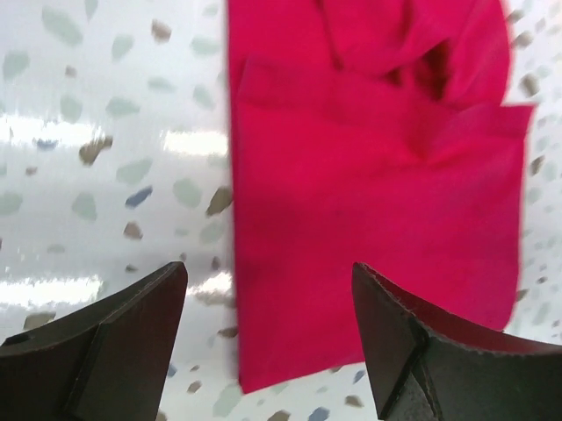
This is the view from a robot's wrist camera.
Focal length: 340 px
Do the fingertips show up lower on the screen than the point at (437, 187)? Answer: yes
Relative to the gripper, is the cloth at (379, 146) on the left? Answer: no
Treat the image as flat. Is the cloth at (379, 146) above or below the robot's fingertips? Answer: above
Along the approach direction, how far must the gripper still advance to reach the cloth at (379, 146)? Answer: 107 millimeters
